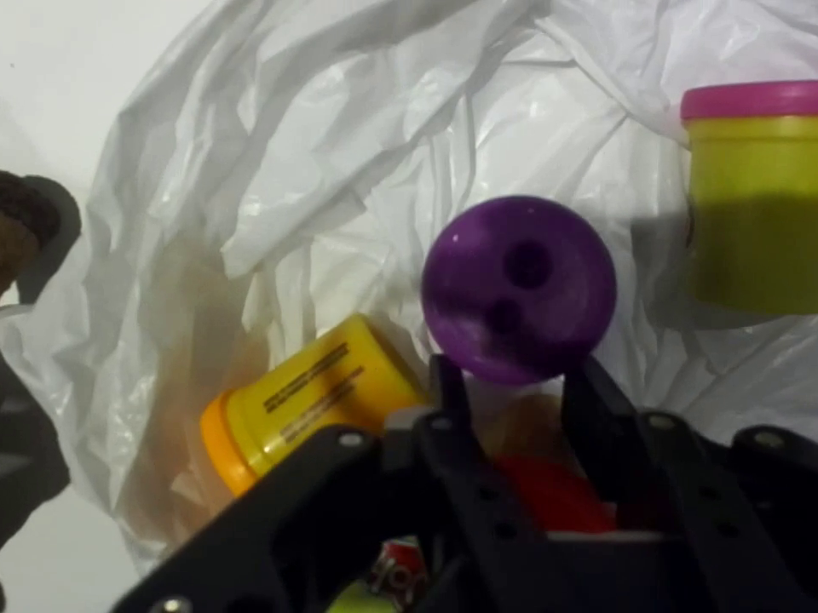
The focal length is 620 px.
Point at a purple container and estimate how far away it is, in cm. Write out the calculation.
Location: (517, 283)
Endpoints: (424, 309), (613, 270)
Size in the image = √((613 − 424)² + (309 − 270)²) = 193 px
Real size ≈ 4.6 cm
Depth = focal length × real size ÷ size in the image = 620 × 4.6 ÷ 193 = 14.8 cm
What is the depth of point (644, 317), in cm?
19.5
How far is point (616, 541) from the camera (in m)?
0.096
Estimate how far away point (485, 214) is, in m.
0.152
